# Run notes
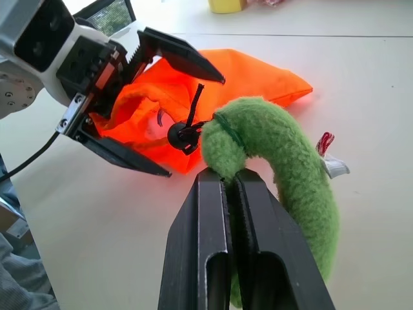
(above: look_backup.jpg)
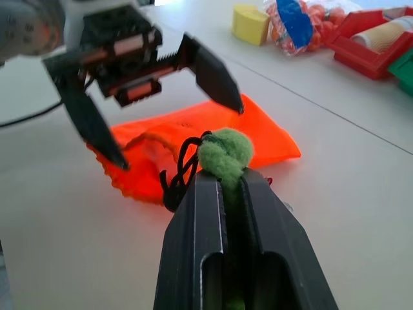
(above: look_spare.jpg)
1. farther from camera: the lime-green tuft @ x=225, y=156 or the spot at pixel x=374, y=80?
the spot at pixel x=374, y=80
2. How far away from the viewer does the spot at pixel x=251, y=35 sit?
20.0 inches
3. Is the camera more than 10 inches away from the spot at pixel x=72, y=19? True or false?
false
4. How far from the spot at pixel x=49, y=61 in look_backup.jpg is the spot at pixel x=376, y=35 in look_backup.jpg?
12.5 inches
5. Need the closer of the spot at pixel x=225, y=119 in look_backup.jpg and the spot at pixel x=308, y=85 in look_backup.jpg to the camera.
the spot at pixel x=225, y=119 in look_backup.jpg
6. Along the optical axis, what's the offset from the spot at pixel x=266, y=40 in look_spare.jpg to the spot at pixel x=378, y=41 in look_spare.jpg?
-3.7 inches
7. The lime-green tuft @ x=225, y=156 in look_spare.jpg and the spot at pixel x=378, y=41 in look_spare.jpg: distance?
19.2 inches
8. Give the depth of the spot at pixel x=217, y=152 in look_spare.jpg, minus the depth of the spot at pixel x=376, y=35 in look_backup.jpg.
-7.5 inches
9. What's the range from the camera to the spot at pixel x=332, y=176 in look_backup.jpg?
3.4 inches
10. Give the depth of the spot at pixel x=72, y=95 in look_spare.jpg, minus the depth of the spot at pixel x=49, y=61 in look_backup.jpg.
-1.0 inches
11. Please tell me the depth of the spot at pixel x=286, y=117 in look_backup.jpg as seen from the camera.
3.6 inches
